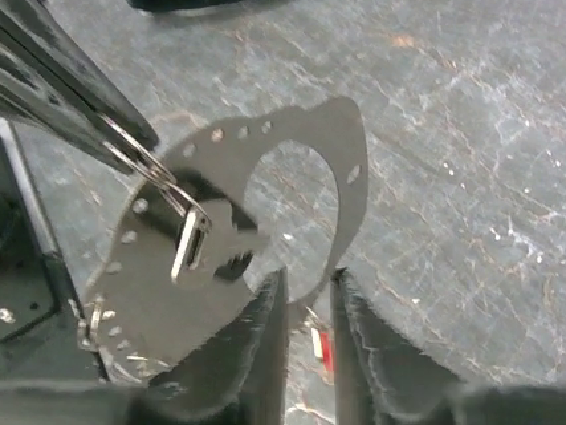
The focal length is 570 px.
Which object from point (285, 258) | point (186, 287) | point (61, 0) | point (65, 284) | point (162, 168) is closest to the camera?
point (162, 168)

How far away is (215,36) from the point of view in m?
0.533

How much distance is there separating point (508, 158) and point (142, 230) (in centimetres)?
34.6

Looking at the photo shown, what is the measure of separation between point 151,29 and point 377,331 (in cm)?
51.2

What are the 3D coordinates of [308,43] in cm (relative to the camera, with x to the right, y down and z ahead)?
(2.3, -14.9, 50.7)

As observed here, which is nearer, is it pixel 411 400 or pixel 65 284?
pixel 411 400

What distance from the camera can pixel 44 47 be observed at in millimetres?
120

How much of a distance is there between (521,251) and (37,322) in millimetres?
356

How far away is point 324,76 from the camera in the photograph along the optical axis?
48.8cm

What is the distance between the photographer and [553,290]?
372 mm

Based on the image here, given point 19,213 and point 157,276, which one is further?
point 19,213

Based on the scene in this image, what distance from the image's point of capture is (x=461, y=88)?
455mm

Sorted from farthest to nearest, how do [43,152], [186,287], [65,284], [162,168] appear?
[43,152] > [65,284] > [186,287] > [162,168]

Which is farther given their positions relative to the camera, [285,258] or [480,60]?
[480,60]

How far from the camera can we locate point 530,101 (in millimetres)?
437

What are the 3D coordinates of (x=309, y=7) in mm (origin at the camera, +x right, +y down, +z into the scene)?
(25, -188, 526)

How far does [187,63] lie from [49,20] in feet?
1.370

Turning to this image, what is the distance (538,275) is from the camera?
1.241 feet

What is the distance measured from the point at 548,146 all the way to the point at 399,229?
0.422ft

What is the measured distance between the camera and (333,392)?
0.375 meters

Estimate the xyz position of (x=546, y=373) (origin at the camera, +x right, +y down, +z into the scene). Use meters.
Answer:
(0.167, 0.102, 0.351)

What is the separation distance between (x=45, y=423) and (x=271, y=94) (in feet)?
1.545

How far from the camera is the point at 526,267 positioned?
382mm
